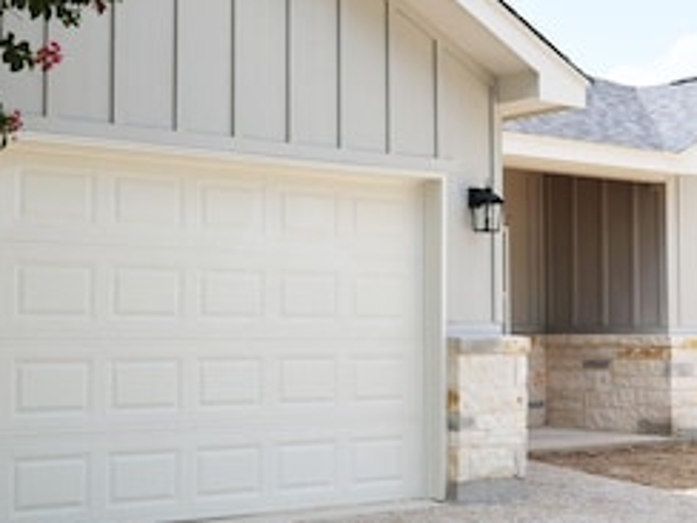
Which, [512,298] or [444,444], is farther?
[512,298]

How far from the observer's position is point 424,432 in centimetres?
784

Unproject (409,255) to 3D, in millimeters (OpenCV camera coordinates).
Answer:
(427, -41, 7869)

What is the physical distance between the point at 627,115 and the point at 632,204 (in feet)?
3.37

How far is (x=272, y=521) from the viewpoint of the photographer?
22.7 feet

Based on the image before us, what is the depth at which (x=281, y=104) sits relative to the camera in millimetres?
7112

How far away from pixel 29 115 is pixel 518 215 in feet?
27.7

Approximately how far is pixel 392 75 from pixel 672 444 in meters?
6.10

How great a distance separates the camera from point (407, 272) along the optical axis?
7852 mm

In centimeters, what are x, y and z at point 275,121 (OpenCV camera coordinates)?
(-48, -91, 708)

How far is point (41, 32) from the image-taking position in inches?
245

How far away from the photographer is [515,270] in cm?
1352

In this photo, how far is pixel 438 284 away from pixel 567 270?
6181mm

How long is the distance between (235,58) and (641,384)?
7326 mm

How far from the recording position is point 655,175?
12071 mm

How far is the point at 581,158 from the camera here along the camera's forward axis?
11284mm

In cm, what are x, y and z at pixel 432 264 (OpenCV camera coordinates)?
(59, 2, 785)

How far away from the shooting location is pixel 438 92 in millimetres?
7869

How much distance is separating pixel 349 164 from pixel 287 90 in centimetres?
66
